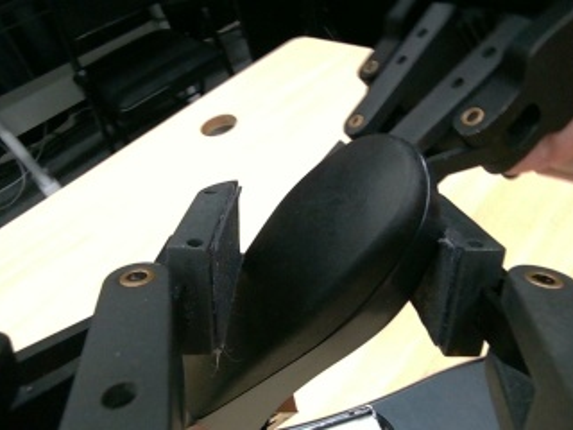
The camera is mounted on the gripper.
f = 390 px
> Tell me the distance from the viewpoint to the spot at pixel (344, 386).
10.1in
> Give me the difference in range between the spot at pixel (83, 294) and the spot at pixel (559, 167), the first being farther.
8.9in
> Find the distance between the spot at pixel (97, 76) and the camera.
49.3in
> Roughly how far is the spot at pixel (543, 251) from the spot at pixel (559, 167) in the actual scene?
7.7in
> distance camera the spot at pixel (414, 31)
4.8in
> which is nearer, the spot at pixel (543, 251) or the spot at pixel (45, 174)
the spot at pixel (543, 251)
